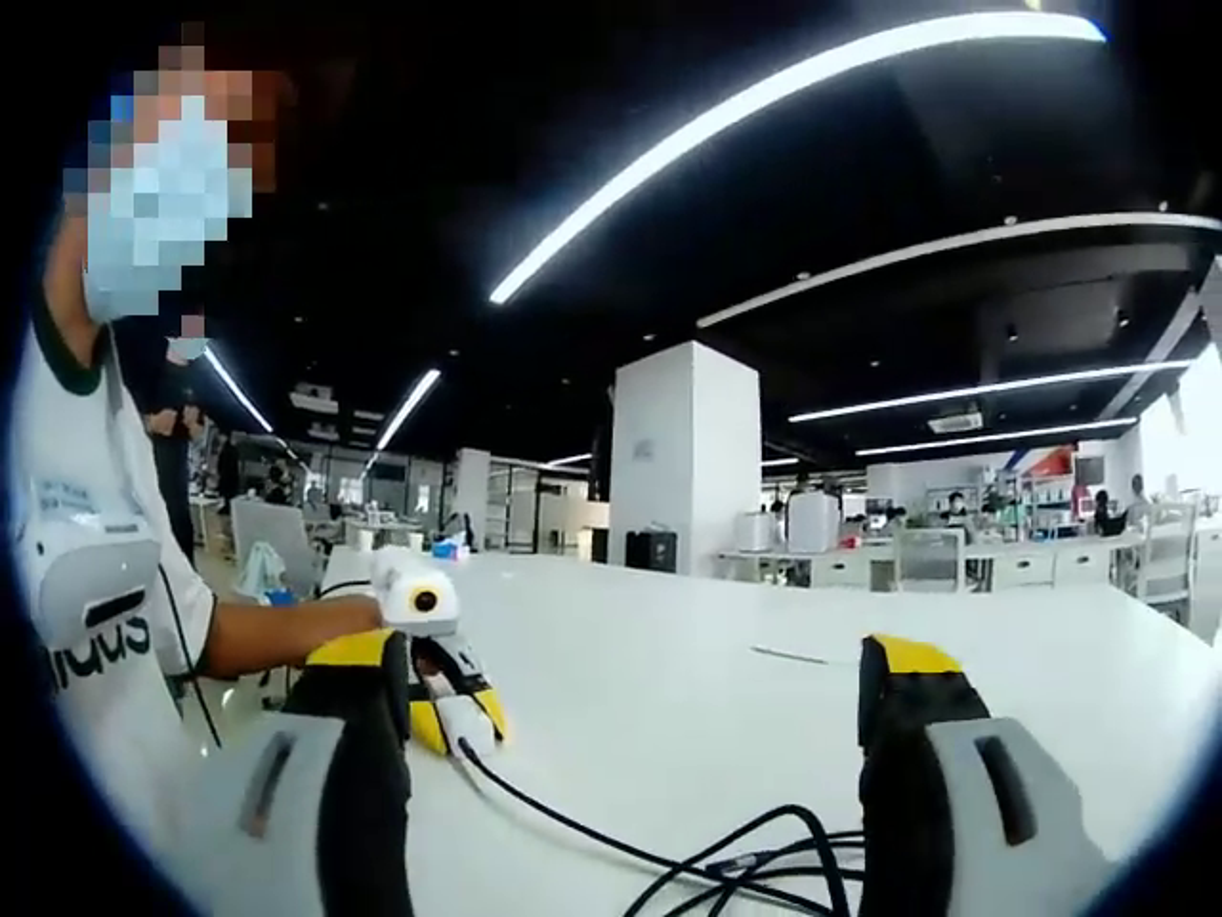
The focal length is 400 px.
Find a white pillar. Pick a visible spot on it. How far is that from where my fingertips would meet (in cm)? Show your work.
Where the fingertips would meet: pixel (667, 631), depth: about 12.8 cm
White pillar: pixel (684, 459), depth: about 344.3 cm
Forward = object depth - fingertip depth = 344.3 - 12.8 = 331.5 cm
Right of the fingertips: about 42.2 cm
Down from the fingertips: about -12.4 cm
Total distance = sqrt(forward^2 + right^2 + down^2) = sqrt(331.5^2 + 42.2^2 + (-12.4)^2) = 334.4 cm
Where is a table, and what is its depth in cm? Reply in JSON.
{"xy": [669, 669], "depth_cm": 47.8}
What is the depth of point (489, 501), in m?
5.808
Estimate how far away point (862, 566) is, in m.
2.155
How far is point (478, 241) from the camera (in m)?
2.496
